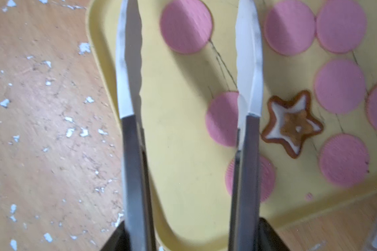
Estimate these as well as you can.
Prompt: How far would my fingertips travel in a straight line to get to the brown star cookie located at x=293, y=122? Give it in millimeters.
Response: My estimate: 121 millimeters.

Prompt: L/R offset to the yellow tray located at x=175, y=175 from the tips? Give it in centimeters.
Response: For the yellow tray located at x=175, y=175: 1.1 centimeters left.

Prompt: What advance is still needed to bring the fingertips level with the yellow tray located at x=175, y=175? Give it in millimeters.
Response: 81 millimeters along the approach axis.

